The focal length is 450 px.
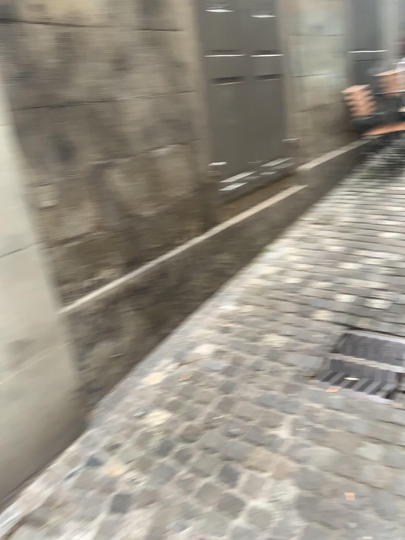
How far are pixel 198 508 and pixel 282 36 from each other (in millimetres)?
3425

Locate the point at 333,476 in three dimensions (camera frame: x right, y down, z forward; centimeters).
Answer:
(48, 78, 164)

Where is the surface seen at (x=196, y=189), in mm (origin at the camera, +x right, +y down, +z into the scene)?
(-34, -471, 2848)

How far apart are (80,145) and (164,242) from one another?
776 millimetres

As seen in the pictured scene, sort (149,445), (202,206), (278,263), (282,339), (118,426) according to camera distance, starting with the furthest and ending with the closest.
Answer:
(278,263)
(202,206)
(282,339)
(118,426)
(149,445)

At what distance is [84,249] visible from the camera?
2148 mm

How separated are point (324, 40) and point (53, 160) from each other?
11.5ft

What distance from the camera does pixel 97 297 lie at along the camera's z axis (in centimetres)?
223

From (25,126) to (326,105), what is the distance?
137 inches

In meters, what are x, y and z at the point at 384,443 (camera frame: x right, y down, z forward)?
(0.70, 0.69, 1.72)

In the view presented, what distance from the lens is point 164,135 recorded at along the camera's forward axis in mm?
2559

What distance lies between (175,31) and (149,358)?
1859 mm

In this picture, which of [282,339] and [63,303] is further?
[282,339]

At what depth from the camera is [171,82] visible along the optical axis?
2.56 metres

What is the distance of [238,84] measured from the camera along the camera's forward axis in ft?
10.3

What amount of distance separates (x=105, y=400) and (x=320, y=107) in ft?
11.4

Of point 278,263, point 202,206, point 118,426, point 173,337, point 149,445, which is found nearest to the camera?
point 149,445

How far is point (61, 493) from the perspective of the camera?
179 cm

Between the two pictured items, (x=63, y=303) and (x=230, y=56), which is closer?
(x=63, y=303)

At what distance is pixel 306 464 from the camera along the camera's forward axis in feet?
5.62

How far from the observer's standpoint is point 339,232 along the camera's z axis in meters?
3.63

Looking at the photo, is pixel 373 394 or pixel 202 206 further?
pixel 202 206

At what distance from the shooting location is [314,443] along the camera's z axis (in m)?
1.80
